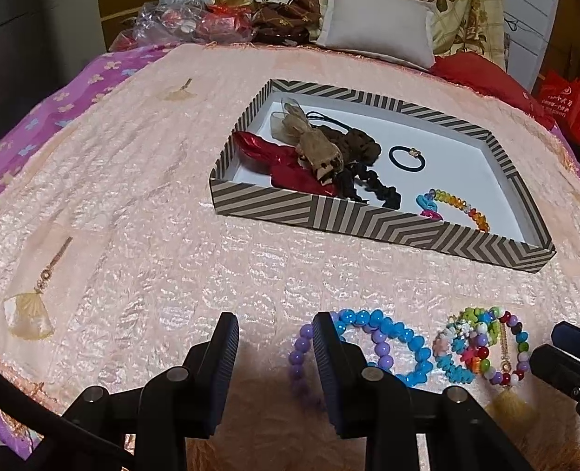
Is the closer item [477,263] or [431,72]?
[477,263]

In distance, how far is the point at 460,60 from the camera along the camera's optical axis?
26.08 inches

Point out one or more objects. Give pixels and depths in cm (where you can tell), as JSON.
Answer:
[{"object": "striped box", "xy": [374, 219], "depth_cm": 20.5}, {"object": "multicolour bead bracelet", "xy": [504, 349]}, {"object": "blue bracelet", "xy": [411, 344]}, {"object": "purple bracelet", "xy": [300, 356]}, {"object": "fan-shaped tassel charm", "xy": [28, 307]}, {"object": "colourful bead bracelet", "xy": [460, 207]}]

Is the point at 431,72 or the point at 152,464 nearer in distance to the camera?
the point at 152,464

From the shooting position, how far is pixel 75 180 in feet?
0.837

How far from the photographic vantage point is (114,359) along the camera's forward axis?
0.147 meters

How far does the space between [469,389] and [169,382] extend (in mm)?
190

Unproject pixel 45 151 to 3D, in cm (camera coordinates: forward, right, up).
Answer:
(28.1, -34.3, 12.5)

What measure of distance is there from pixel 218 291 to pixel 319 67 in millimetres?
510

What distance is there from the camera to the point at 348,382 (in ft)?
0.245

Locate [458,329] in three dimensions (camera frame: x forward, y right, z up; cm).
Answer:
(17.3, 12.3, -6.6)

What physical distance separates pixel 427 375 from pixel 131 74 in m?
0.700

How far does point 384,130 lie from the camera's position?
341mm

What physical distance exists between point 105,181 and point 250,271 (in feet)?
0.643

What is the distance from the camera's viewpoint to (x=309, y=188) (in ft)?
0.722

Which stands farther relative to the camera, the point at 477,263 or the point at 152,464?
the point at 477,263

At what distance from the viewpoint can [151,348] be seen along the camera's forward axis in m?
0.156

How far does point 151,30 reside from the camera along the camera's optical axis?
61.0cm
